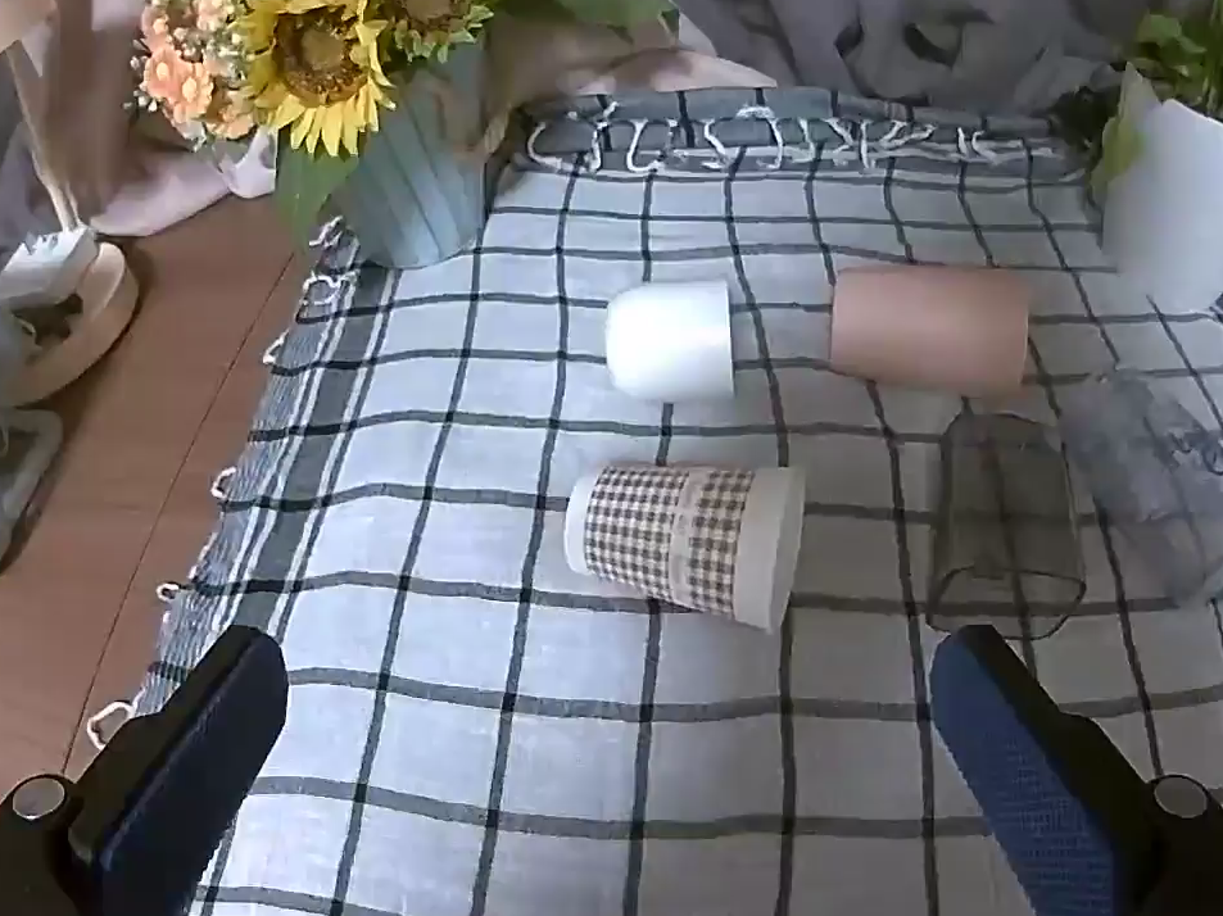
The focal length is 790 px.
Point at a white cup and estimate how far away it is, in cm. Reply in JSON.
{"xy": [670, 343], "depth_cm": 39.6}
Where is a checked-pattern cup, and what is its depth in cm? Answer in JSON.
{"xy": [687, 542], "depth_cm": 31.2}
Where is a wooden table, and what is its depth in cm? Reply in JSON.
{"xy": [16, 629], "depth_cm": 36.3}
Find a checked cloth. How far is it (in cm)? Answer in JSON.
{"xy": [619, 796], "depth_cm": 29.4}
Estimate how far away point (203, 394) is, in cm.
48.7
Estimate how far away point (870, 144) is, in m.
0.583
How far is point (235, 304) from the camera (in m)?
0.552
